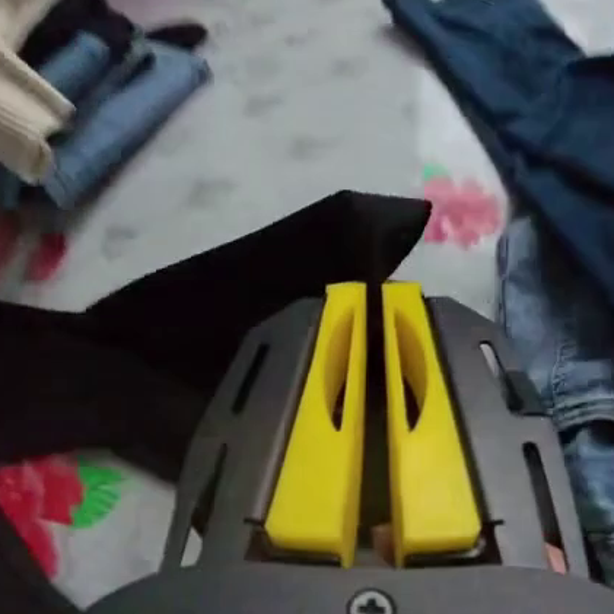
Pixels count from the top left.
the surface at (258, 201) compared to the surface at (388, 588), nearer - the surface at (388, 588)
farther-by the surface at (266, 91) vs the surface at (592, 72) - 192 millimetres
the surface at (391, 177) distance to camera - 334 millimetres
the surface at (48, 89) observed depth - 301 millimetres
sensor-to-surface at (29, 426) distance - 336 millimetres
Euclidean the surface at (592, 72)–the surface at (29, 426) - 582 millimetres
